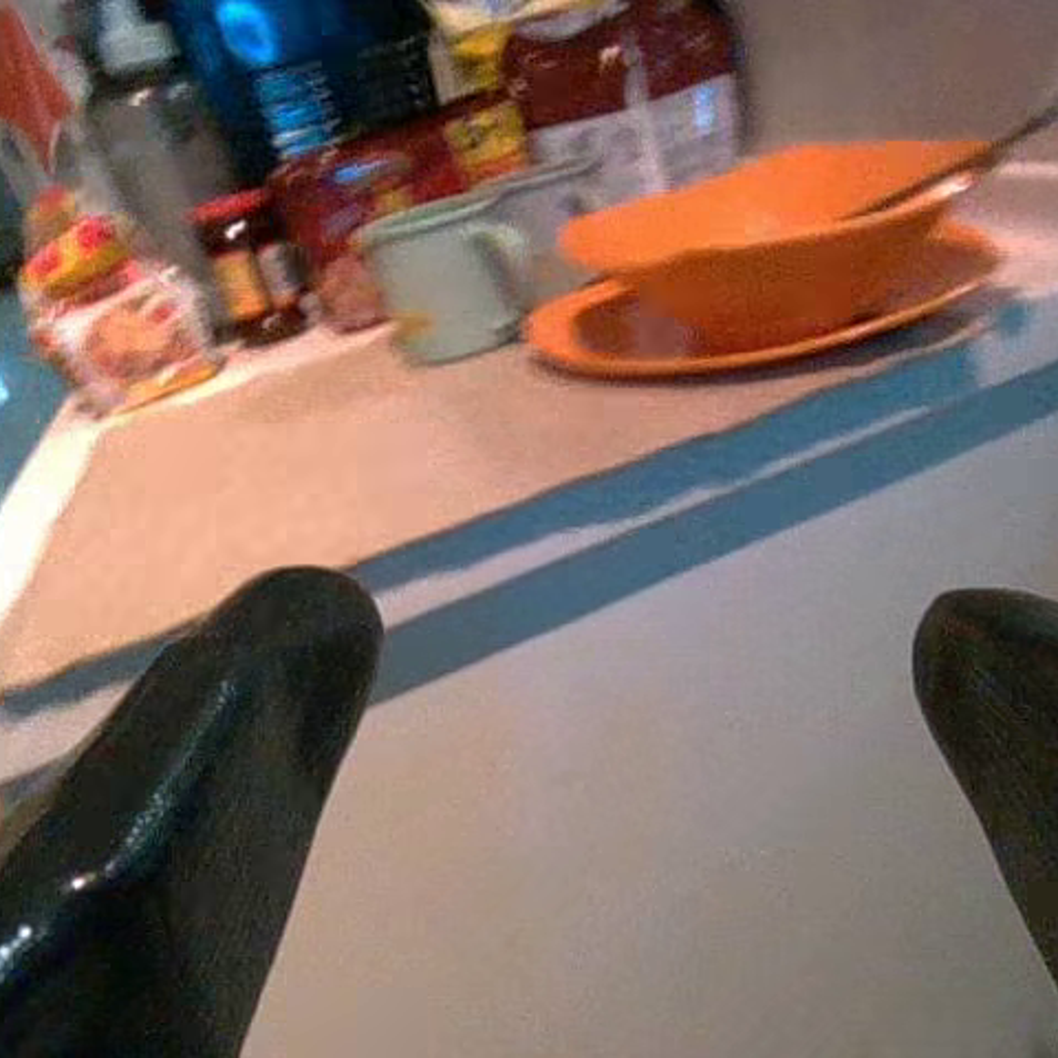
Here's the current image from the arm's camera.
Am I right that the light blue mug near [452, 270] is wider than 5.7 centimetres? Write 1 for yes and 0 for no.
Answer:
1
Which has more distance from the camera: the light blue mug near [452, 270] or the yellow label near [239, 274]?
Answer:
the yellow label
